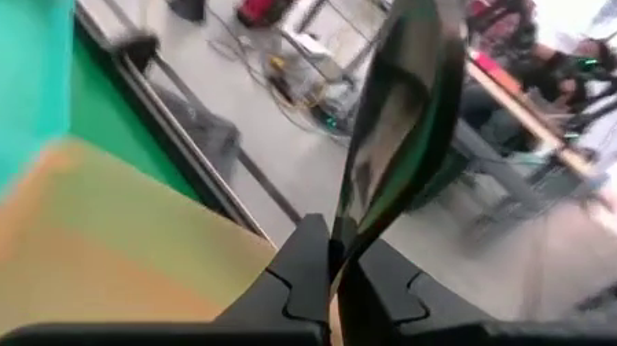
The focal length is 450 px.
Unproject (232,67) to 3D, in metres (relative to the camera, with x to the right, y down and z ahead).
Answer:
(-0.452, -0.625, 2.618)

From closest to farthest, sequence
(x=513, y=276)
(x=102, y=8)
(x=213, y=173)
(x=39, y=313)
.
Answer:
1. (x=39, y=313)
2. (x=213, y=173)
3. (x=102, y=8)
4. (x=513, y=276)

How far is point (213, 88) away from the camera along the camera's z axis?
7.625 ft

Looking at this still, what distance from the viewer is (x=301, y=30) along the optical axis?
3282mm

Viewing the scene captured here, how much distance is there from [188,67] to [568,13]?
110.67 inches

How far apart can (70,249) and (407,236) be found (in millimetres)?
2396

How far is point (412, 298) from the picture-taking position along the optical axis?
0.221 feet

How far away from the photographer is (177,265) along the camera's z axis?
0.325 metres

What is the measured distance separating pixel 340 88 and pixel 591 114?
1473mm

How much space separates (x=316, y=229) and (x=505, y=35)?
2747 millimetres

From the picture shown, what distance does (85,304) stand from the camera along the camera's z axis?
0.281m

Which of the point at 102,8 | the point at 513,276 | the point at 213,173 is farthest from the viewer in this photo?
the point at 513,276

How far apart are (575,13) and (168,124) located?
12.270 feet

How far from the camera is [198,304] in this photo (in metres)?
0.337

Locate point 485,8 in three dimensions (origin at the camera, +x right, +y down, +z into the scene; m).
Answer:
(1.007, -0.937, 2.566)

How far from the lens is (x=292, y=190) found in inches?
84.10

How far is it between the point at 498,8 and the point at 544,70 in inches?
17.96

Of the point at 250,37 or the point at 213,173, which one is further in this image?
the point at 250,37

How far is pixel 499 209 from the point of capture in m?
2.801

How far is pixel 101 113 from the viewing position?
40.7 centimetres

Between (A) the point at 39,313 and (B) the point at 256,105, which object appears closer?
(A) the point at 39,313

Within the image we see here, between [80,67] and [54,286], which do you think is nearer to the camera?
[54,286]

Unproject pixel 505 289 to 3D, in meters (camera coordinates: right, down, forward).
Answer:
(1.219, 0.722, 2.871)
